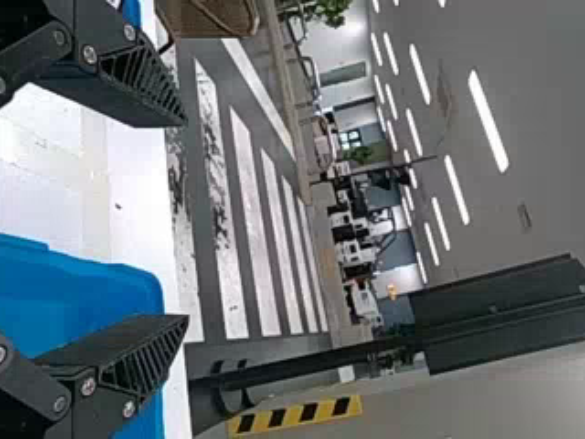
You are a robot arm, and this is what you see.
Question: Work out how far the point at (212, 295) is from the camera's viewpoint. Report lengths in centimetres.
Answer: 260.4 centimetres

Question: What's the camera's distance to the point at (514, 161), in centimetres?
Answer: 394.2 centimetres

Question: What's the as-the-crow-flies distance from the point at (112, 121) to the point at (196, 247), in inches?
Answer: 78.7 inches

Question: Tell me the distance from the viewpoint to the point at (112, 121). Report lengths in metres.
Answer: 0.606 metres

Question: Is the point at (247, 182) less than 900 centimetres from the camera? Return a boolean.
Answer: true

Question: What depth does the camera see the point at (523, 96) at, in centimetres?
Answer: 342.3 centimetres

